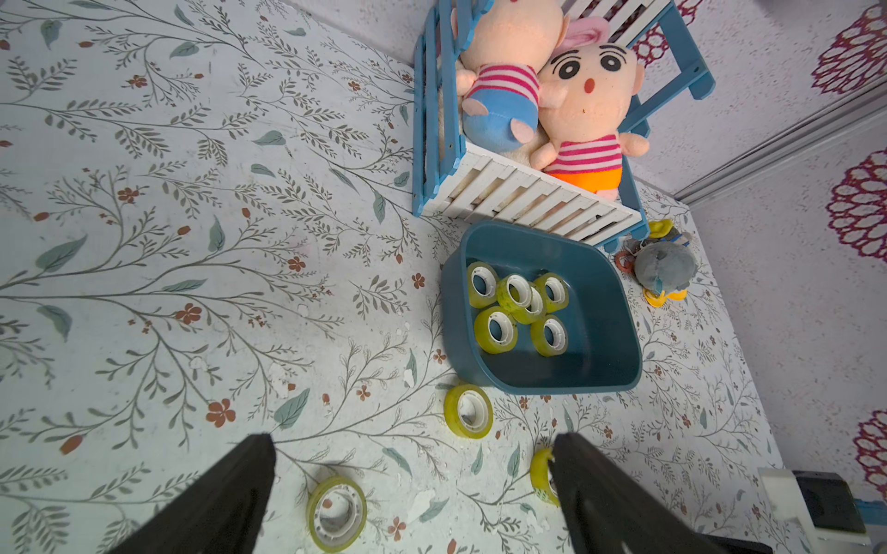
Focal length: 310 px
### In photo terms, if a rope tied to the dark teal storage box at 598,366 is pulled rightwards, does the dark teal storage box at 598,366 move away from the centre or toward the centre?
away from the centre

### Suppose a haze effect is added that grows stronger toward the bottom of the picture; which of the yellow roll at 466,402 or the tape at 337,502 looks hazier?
the tape

